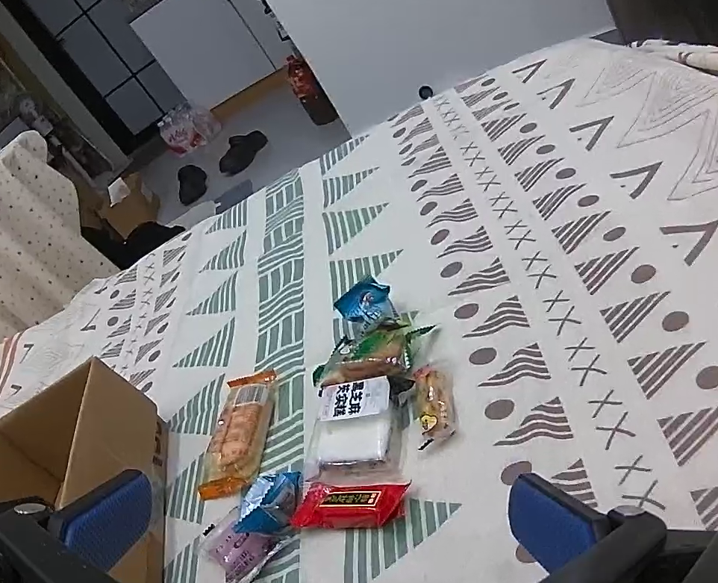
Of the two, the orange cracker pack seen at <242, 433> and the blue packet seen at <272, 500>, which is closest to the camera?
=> blue packet
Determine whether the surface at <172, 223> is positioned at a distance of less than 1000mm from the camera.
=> No
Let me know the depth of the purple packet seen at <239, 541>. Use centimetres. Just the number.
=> 30.5
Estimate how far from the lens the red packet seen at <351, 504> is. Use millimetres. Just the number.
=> 298
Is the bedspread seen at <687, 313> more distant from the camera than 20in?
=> No
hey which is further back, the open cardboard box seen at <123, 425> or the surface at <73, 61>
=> surface at <73, 61>
